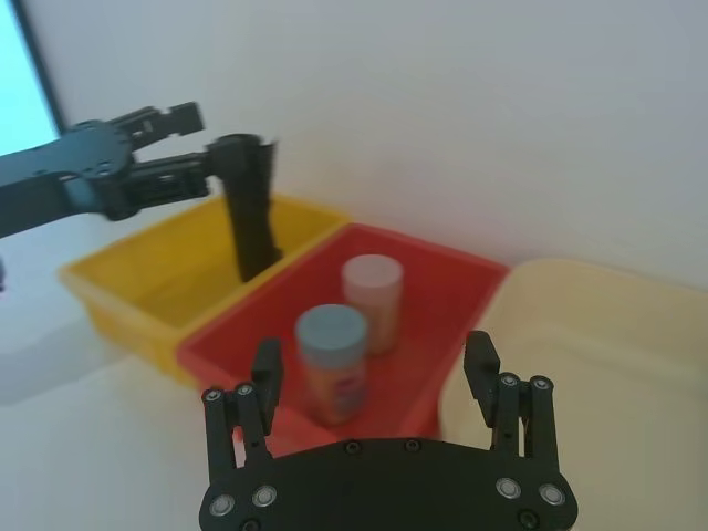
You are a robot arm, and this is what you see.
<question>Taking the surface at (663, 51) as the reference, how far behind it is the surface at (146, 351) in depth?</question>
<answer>about 3.4 inches</answer>
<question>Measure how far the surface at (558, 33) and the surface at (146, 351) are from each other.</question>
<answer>about 16.4 inches</answer>
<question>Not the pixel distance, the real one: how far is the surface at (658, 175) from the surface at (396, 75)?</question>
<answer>about 9.3 inches</answer>
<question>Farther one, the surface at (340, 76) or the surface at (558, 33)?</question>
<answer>the surface at (340, 76)</answer>
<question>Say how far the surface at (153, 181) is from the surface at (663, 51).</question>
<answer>about 13.0 inches</answer>
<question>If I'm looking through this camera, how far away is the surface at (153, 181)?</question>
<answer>about 8.2 inches</answer>
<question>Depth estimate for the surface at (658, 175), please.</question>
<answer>about 12.8 inches</answer>
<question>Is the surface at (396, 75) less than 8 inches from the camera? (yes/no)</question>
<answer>no</answer>
